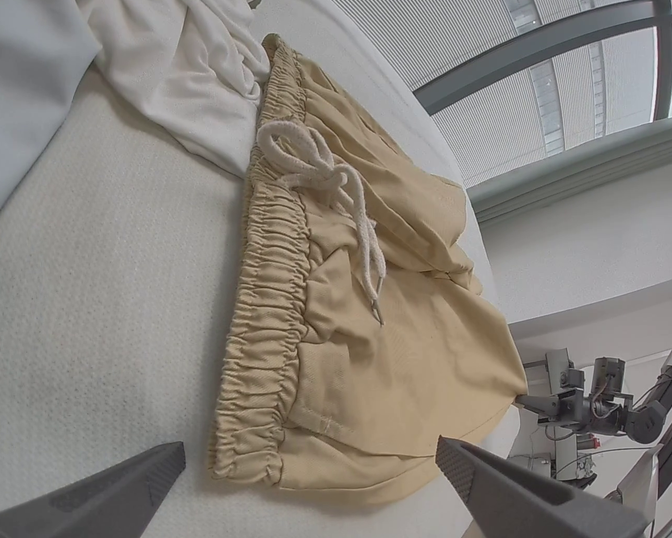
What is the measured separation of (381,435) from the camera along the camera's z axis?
0.145 m

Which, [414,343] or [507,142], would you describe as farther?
[507,142]

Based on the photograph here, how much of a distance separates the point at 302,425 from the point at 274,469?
21mm

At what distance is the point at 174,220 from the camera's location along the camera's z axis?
10.2 cm

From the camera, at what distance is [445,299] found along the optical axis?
0.307 m

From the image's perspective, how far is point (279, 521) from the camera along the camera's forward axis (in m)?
0.084

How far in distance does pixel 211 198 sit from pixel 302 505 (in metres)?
0.153

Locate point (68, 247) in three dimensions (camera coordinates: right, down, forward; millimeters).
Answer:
(-89, -11, 66)

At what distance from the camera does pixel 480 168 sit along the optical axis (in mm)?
1638

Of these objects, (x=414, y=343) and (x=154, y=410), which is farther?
(x=414, y=343)

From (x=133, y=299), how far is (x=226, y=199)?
0.229 feet

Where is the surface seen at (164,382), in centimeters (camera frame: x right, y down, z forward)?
(-5.9, 3.8, 7.6)

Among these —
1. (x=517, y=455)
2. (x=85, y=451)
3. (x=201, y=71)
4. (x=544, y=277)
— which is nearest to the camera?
(x=85, y=451)

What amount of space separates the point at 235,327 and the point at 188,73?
5.30 inches

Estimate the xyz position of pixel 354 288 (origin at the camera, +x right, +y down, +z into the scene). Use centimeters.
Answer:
(1.1, 1.1, 15.6)

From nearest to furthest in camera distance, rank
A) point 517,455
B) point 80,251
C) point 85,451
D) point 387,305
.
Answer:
point 85,451, point 80,251, point 387,305, point 517,455

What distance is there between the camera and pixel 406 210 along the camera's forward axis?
21.0cm

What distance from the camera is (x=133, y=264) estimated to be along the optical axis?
0.082 m

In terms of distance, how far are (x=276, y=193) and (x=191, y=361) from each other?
0.288ft

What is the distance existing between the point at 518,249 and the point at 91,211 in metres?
2.247

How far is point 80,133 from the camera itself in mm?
77

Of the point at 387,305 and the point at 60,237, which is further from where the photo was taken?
the point at 387,305

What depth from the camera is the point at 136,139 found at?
9.9 centimetres
